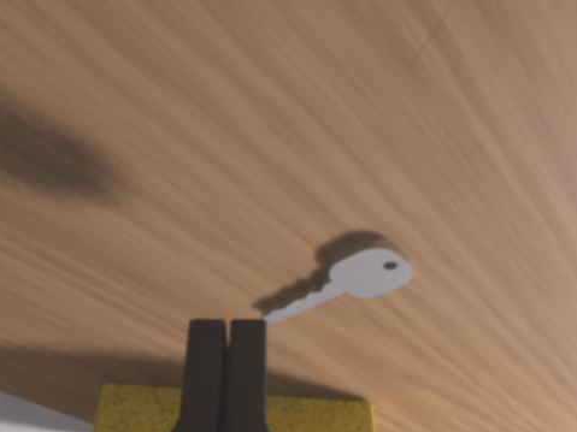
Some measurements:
The fingertips would draw level with the key after a forward move of 0.9 in.
In the photo, the key is found to the right of the gripper.
The lateral move that lines the hand up with the point at (157, 268) is 0.9 in to the left.
Depth-wise, along the approach, the point at (157, 268) lies in front of the fingers by 1.0 in.
The side-to-side move that centers the gripper on the point at (369, 9) is 1.1 in to the right.
Relative to my fingers, the point at (35, 306) is on my left.
The along-axis distance from the fingertips to the point at (35, 306) works out to 1.0 in.
